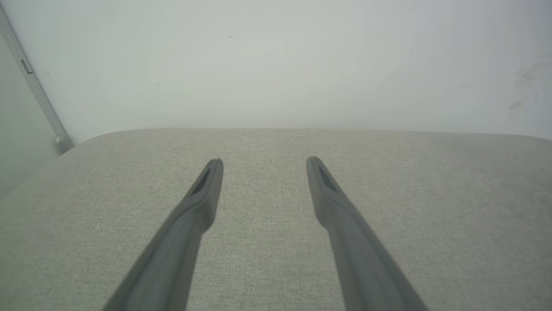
The surface at (249, 80) vs the surface at (77, 147): is the first one nearer the camera?
A: No B: Yes
A
distance the surface at (380, 19) and the surface at (67, 112)
A: 92.6 cm B: 52.0 cm
A
What's the distance to the surface at (204, 215) from the camera position?
A: 8.0 cm B: 2.1 cm C: 1.1 cm D: 4.1 cm
A
